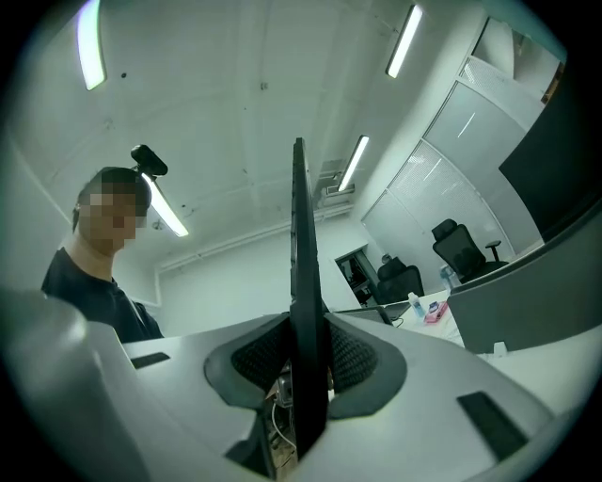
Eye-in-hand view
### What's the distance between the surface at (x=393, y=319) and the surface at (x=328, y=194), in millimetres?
Close to 3024 millimetres.

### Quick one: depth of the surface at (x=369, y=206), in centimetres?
328.6 centimetres, roughly.

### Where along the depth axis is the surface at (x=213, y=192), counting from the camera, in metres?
Maybe 2.168 metres.

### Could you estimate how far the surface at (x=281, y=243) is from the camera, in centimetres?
I'd say 312.1 centimetres.

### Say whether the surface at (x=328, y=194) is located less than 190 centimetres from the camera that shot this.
Nope.

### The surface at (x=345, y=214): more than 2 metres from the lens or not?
Yep.

